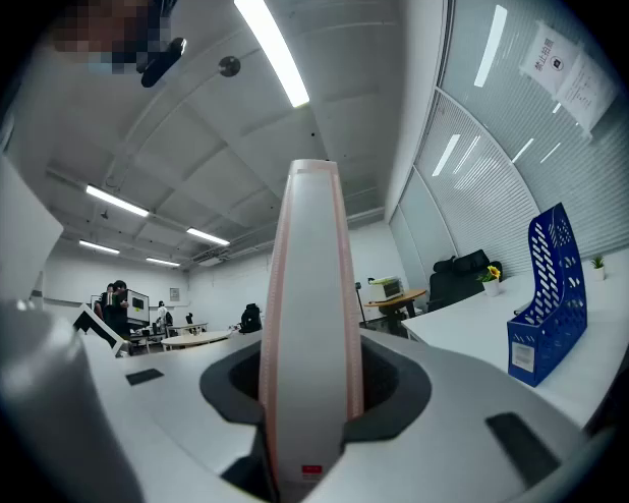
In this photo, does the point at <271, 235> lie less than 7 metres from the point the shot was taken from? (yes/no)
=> Yes.
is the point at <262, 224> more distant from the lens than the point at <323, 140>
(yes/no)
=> Yes.
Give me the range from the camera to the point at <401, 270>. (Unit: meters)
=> 3.23
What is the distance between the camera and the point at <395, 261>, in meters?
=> 3.32
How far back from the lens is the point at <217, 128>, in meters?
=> 1.80
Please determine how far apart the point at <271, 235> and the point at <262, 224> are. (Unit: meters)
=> 0.45
